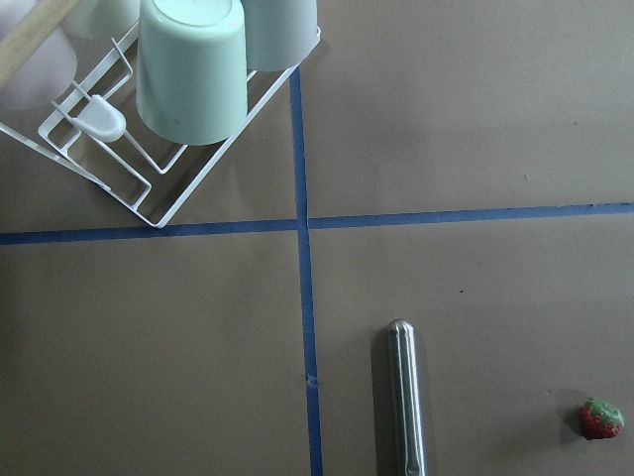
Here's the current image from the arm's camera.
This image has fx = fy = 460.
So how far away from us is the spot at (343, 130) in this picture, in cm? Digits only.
41.4
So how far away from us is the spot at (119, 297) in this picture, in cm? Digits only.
38.9
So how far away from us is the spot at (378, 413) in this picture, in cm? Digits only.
39.1
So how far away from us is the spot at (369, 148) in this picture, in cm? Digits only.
41.4
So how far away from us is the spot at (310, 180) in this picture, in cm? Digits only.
40.8
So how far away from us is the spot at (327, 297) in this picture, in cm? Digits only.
39.9
